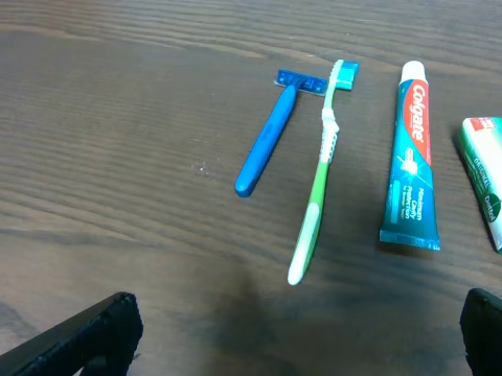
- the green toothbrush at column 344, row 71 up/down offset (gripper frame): up 3.8 centimeters
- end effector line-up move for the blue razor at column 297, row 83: right 0.5 centimeters, then up 3.0 centimeters
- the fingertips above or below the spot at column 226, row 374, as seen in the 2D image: above
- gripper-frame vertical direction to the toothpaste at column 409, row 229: down
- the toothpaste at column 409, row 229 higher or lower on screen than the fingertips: higher
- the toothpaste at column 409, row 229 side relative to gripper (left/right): right
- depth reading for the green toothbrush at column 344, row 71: 26.6 centimeters
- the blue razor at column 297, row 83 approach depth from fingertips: 20.3 centimeters
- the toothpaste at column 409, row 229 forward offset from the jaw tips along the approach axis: 9.5 centimeters
